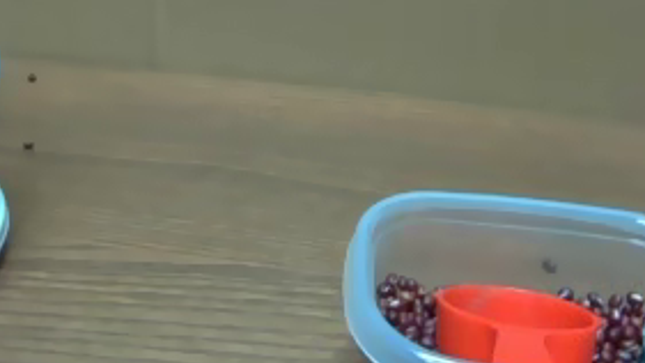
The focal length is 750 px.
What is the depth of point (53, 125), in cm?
54.2
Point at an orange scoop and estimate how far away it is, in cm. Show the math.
Pixel: (517, 331)
Endpoints: (440, 316), (592, 342)
Size in the image = √((592 − 440)² + (342 − 316)²) = 154 px
True size ≈ 5.6 cm
Distance from the camera = focal length × true size / size in the image = 750 × 5.6 / 154 = 27.3 cm
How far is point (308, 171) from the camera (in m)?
0.501
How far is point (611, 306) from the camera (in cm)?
33.7
